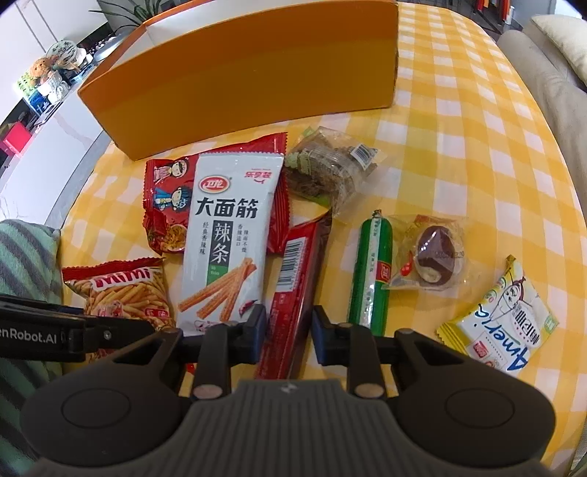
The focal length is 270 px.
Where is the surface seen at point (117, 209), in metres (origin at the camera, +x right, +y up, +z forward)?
(-0.172, 0.039, 0.235)

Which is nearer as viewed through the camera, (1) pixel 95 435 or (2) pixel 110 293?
(1) pixel 95 435

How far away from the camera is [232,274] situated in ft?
0.541

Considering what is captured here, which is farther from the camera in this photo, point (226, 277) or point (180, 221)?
point (180, 221)

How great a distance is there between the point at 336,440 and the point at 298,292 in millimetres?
109

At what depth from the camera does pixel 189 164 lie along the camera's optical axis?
0.188 m

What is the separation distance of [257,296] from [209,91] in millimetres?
177

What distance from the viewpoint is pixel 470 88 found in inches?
9.20

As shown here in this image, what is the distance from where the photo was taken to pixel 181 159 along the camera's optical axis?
19.0 centimetres

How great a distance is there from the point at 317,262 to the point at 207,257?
68mm

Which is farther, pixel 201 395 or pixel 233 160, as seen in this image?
pixel 233 160

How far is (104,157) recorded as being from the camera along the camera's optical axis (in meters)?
0.289

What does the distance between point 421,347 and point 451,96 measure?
0.286 metres

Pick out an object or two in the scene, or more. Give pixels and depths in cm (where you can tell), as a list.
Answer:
- red cartoon packet (164,197): 19.2 cm
- green sausage (370,271): 15.0 cm
- orange box (250,72): 19.3 cm
- long red bar (298,279): 15.3 cm
- yellow checked tablecloth (458,154): 19.7 cm
- clear-wrapped egg (433,257)

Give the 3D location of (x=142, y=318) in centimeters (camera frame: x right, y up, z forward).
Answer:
(-9.5, -4.5, 15.6)

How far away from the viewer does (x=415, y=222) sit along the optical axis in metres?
0.155

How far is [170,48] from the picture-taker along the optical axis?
15.9 cm

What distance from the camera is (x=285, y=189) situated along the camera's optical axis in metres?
0.182
